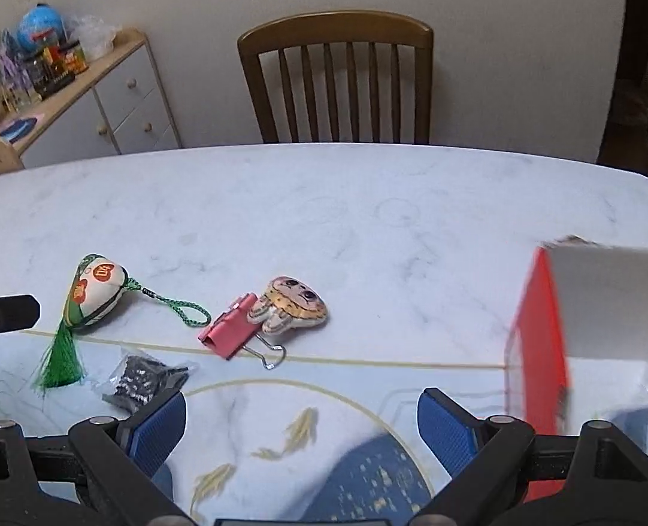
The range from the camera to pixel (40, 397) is 320 millimeters.
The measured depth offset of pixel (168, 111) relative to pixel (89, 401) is 899 millimeters.
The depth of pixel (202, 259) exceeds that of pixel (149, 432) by 321 millimeters.
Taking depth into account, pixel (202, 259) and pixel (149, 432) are 333 millimeters apart.
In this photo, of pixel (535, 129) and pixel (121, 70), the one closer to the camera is pixel (121, 70).
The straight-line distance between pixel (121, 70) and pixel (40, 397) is 909 millimeters.
